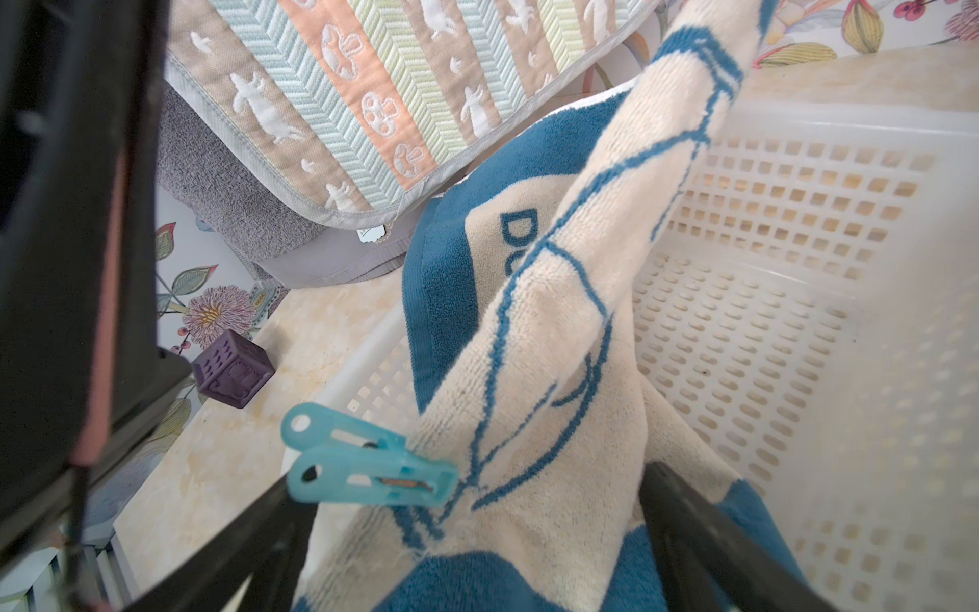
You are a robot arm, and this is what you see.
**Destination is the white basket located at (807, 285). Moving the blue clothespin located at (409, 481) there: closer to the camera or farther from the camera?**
farther

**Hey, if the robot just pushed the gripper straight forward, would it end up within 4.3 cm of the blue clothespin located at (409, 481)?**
yes

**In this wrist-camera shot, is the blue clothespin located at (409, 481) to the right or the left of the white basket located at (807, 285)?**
left

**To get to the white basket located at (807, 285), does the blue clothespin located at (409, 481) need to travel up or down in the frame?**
up

